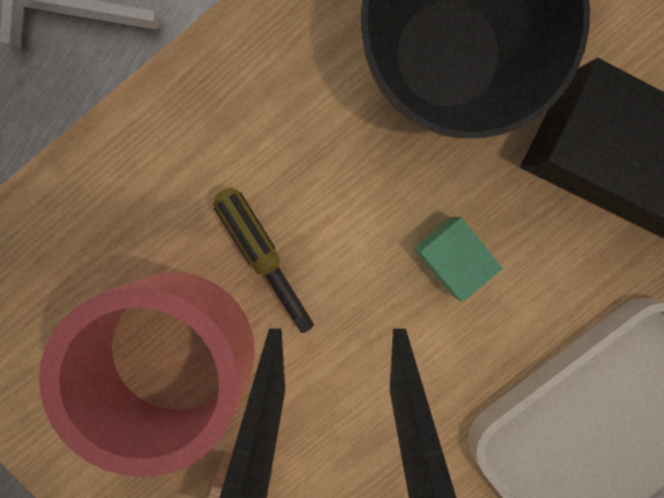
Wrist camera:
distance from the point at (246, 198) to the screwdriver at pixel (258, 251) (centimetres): 3.5
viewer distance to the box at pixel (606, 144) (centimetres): 20.4
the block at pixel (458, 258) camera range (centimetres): 21.8
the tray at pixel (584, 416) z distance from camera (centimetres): 24.6
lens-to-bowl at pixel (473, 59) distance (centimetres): 22.2
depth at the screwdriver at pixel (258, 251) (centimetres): 21.5
